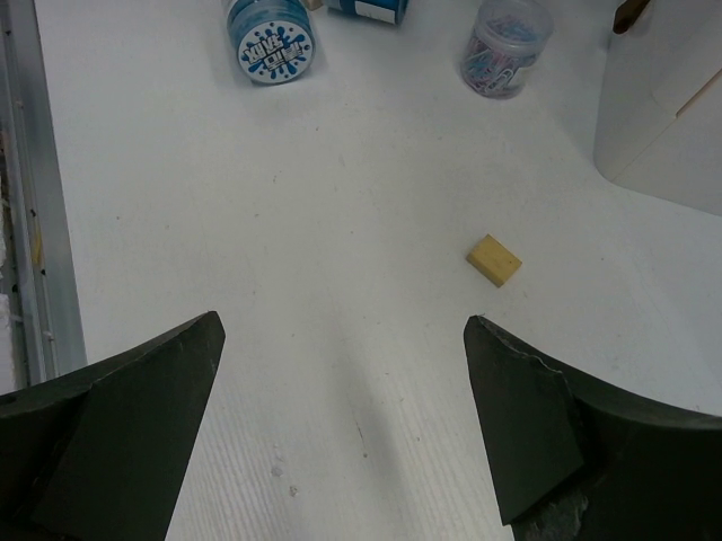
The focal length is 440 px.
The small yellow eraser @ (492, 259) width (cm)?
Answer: 3.2 centimeters
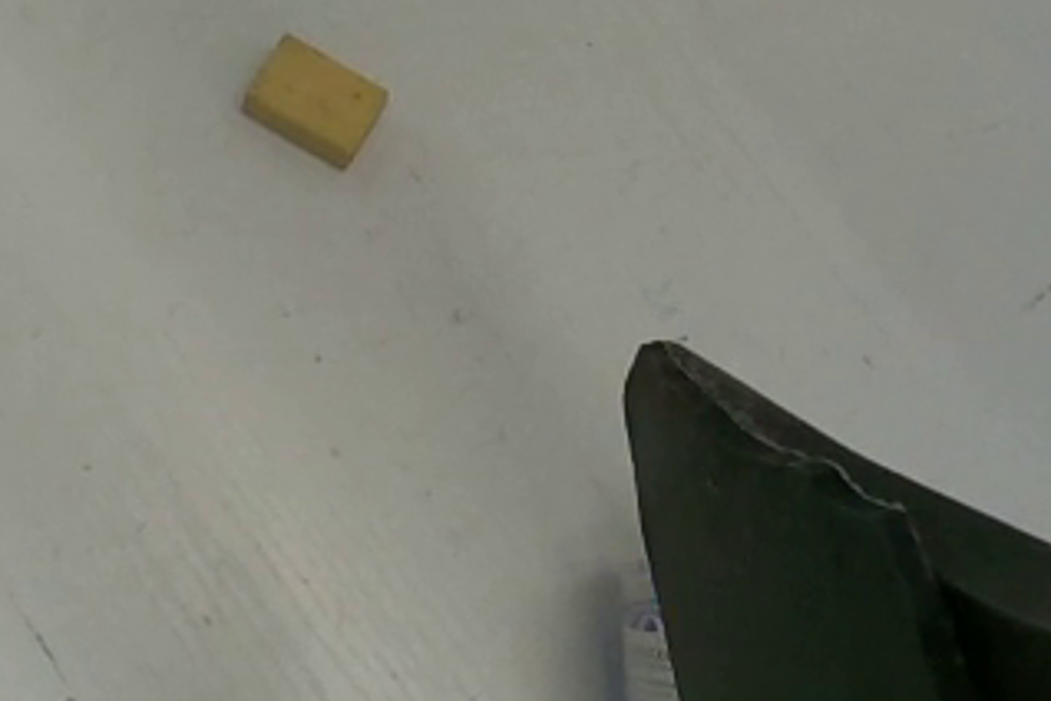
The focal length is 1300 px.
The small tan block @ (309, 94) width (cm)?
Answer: 3.2 centimeters
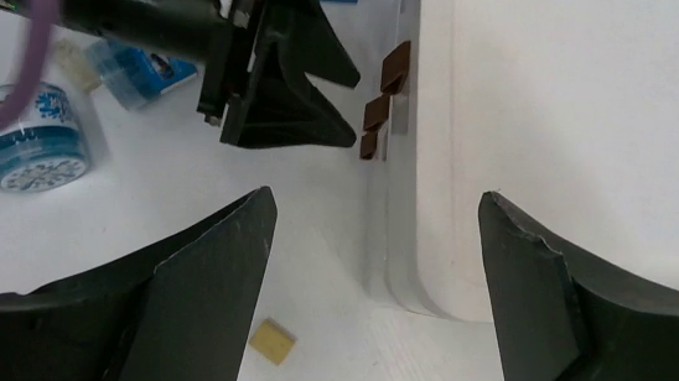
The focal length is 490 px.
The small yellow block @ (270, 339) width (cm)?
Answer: 3.2 centimeters
